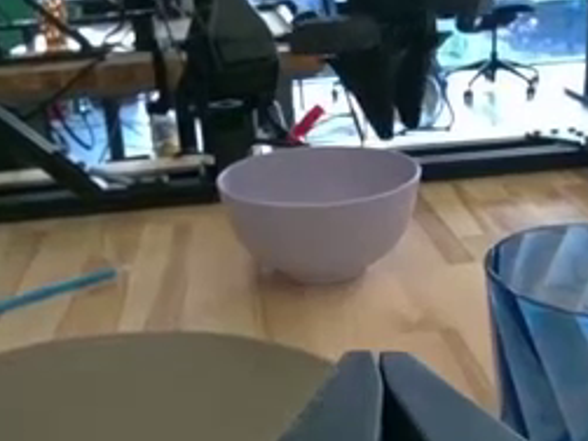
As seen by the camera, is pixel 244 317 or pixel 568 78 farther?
pixel 568 78

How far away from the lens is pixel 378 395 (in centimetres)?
8.9

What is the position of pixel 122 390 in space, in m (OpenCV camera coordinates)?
(-0.099, 0.099, 0.444)

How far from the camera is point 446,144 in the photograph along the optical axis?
811mm

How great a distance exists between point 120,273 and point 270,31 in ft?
0.862

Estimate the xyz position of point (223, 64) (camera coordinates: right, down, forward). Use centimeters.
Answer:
(-6.2, -13.8, 69.1)

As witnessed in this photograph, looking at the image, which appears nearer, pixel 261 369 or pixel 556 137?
pixel 261 369

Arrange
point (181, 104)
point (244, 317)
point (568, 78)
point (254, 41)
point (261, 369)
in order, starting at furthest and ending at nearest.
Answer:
point (568, 78), point (181, 104), point (254, 41), point (244, 317), point (261, 369)

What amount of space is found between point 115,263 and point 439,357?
0.291m

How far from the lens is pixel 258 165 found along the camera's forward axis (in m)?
0.607

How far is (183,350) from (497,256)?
0.789ft

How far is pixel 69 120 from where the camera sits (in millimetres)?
1757

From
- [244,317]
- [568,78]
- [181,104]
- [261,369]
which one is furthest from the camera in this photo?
[568,78]

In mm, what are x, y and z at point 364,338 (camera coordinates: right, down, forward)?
(45, 75, 479)

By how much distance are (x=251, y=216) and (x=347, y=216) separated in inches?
2.54

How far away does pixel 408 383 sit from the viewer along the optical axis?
0.092m

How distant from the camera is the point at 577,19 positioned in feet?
13.966

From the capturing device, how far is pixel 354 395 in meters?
0.088

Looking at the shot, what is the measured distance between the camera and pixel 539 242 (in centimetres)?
31.7

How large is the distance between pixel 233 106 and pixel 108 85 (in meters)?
1.060

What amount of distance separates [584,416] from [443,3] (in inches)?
13.78

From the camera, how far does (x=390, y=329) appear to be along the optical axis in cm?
48.6

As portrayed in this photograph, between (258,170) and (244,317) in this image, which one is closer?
(244,317)
